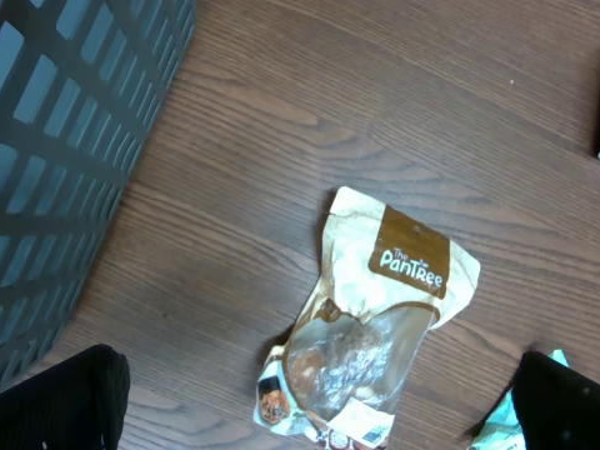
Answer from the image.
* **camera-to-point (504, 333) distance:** 38.5 centimeters
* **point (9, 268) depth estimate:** 20.4 centimeters
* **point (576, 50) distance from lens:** 40.6 centimeters
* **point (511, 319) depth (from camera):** 38.6 centimeters
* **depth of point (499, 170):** 39.3 centimeters
